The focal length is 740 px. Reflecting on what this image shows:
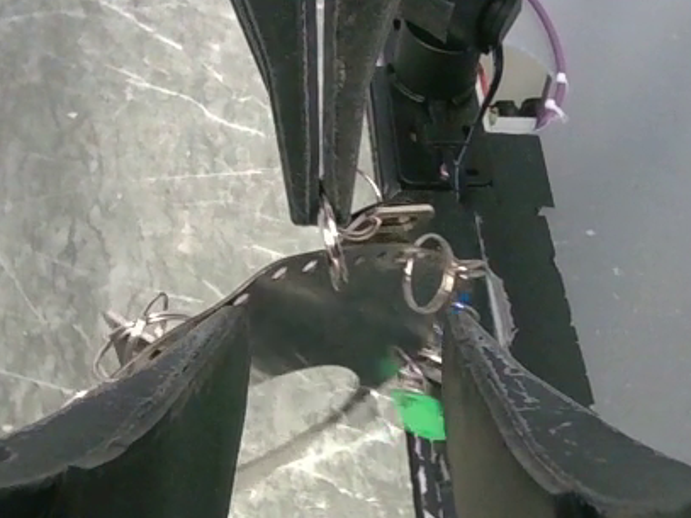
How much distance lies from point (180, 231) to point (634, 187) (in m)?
0.33

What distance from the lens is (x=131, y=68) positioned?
21.65 inches

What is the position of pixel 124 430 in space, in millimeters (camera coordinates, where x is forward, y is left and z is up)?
(87, 25, -20)

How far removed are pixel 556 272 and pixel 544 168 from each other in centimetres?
8.8

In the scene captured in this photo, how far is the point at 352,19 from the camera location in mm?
128

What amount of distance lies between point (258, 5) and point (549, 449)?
87 millimetres

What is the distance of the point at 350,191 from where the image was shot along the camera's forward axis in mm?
153

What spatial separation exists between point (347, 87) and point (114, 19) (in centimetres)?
49.7

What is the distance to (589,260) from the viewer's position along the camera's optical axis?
0.50 metres

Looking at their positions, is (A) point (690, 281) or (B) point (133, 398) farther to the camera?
(A) point (690, 281)

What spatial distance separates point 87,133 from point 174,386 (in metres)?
0.46

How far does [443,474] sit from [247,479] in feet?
0.37

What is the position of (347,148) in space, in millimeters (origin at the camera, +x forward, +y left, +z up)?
(146, -1, 22)

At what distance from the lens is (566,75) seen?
59.0 cm

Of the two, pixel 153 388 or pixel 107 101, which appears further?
pixel 107 101

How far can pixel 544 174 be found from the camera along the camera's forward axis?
0.54 m

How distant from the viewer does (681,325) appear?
1.592ft

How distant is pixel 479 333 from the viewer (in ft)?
0.41

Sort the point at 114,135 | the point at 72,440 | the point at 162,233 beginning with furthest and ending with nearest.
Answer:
the point at 114,135 → the point at 162,233 → the point at 72,440

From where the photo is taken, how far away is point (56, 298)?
0.46 meters

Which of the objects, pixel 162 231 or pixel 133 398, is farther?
pixel 162 231

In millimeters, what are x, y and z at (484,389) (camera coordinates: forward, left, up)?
(100, -19, -18)

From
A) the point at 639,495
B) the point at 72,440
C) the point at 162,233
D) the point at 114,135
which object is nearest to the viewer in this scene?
the point at 639,495
